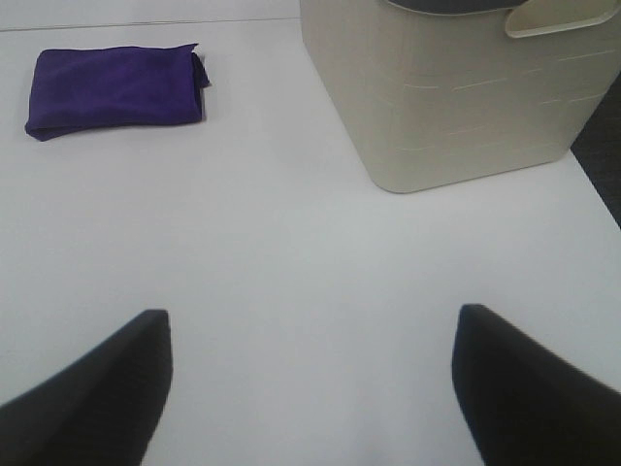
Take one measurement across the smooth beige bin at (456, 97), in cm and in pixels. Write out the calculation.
Actual size: about 25.5 cm
Edges: (330, 96), (604, 96)
Size in the image = 604 - 330 = 274 px
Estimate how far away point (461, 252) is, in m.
0.416
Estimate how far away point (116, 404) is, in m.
0.089
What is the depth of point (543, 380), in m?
0.083
